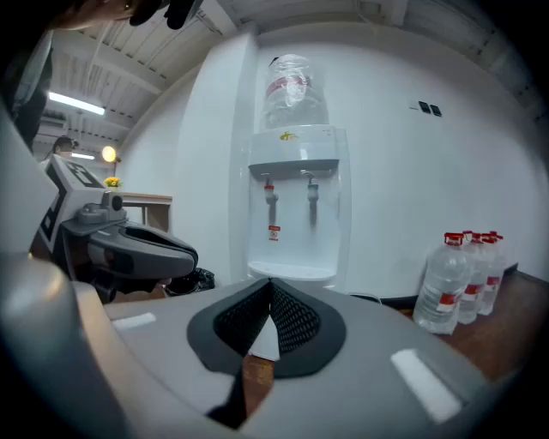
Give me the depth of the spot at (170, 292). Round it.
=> Approx. 0.37 metres.
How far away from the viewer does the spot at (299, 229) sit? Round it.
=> Approx. 0.34 metres.
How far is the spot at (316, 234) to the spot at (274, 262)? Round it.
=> Approx. 0.15 metres.
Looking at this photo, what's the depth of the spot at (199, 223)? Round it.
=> Approx. 0.65 metres.
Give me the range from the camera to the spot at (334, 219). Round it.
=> Approx. 0.30 metres.
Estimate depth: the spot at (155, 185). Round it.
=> Approx. 0.92 metres.
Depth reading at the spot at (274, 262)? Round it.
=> Approx. 0.36 metres.
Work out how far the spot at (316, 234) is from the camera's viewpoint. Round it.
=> Approx. 0.33 metres.
